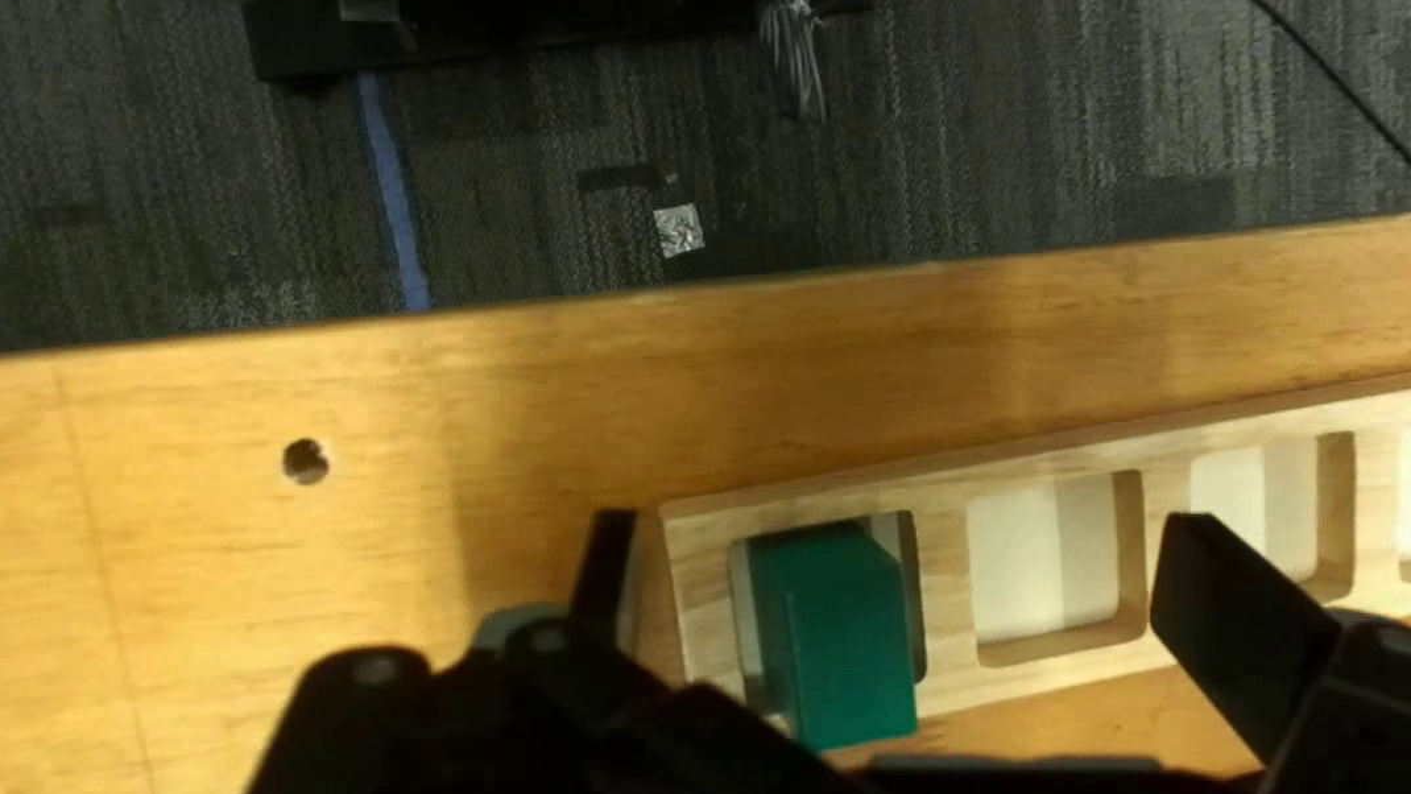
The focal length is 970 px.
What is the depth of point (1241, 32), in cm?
112.1
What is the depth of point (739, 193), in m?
1.060
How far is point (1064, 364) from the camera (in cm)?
21.2
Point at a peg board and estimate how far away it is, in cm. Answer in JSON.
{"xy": [1381, 479], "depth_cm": 21.7}
